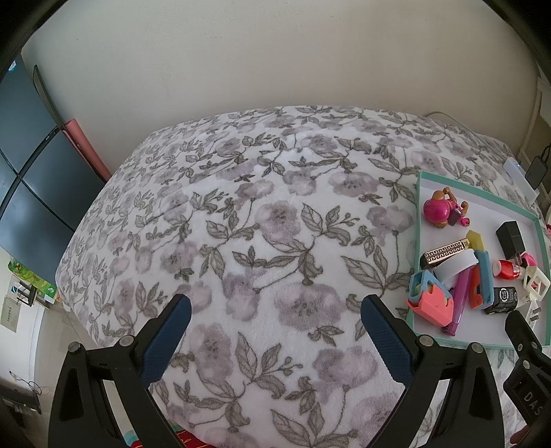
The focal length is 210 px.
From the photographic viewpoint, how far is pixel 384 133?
13.99 inches

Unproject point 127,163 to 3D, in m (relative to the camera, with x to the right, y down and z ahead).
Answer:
(-0.542, -0.270, 0.606)

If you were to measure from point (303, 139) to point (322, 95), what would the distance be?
210 millimetres

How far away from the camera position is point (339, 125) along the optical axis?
399 millimetres

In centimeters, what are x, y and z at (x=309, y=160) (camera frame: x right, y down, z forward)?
(6.2, -13.5, 35.4)

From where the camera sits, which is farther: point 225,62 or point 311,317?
point 225,62

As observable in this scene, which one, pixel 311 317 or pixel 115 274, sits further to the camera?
pixel 115 274

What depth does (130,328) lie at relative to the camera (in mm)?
255

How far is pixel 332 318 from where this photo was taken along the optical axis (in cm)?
21.3

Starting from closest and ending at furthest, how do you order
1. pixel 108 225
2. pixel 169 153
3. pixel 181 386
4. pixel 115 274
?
pixel 181 386 < pixel 115 274 < pixel 108 225 < pixel 169 153

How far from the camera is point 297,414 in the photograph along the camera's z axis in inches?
6.36

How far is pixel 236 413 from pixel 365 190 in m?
0.343

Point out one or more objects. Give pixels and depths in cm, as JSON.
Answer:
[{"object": "blanket", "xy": [241, 207], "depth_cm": 33.1}, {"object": "tray", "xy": [418, 221], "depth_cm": 22.0}]

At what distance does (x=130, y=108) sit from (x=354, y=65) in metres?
0.911

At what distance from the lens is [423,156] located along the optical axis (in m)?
0.295

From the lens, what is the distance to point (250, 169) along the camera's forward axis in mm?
363

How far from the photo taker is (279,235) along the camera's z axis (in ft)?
0.938

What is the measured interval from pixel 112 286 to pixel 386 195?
1.641 ft
